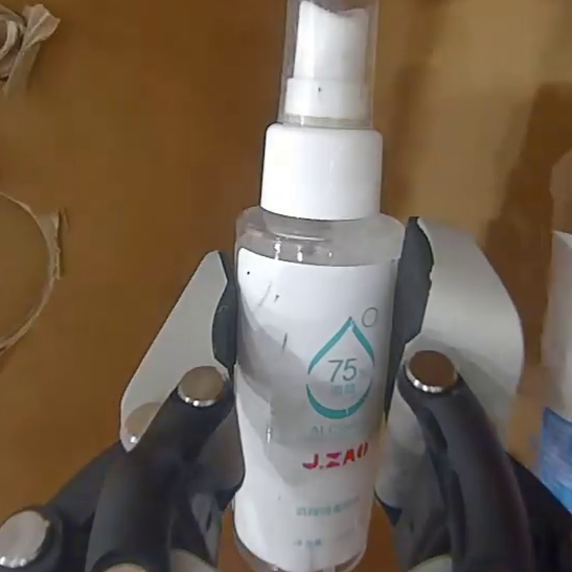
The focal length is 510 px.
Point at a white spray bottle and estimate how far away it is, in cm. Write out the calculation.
Position in the image: (315, 254)
Endpoints: (236, 275), (393, 290)
Apparent size = √((393 - 236)² + (290 - 275)²) = 158 px
Physical size ≈ 3.4 cm
Distance from the camera = focal length · physical size / apparent size = 510 · 3.4 / 158 = 11.0 cm
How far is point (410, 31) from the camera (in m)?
0.184
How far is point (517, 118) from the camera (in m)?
0.161
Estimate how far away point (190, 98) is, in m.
0.161
